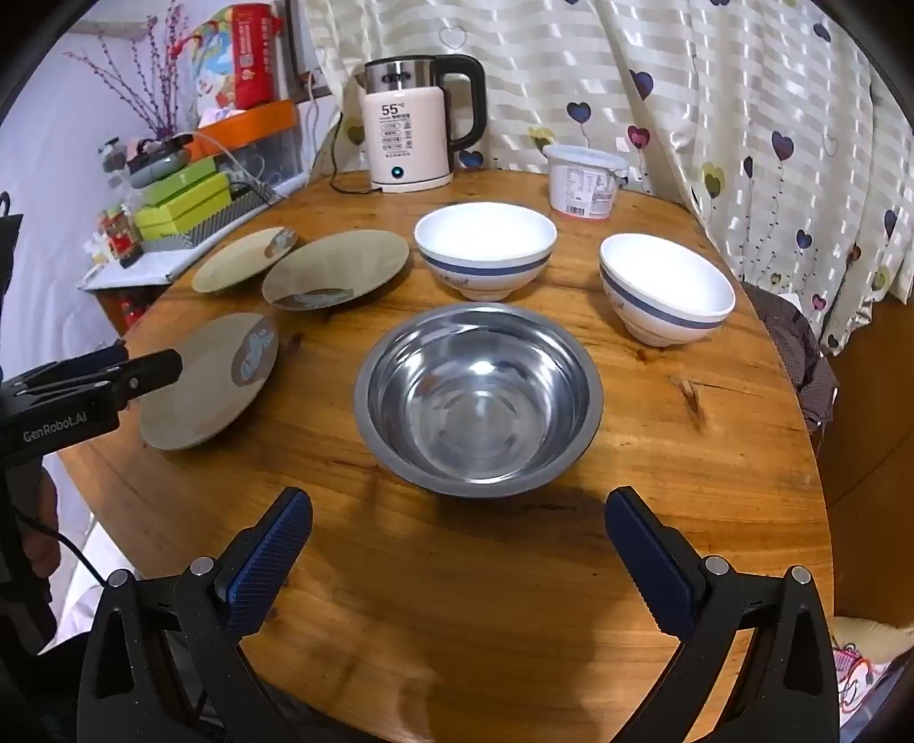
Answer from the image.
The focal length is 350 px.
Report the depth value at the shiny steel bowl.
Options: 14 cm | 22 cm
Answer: 22 cm
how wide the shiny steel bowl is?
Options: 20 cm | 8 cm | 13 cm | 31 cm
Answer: 13 cm
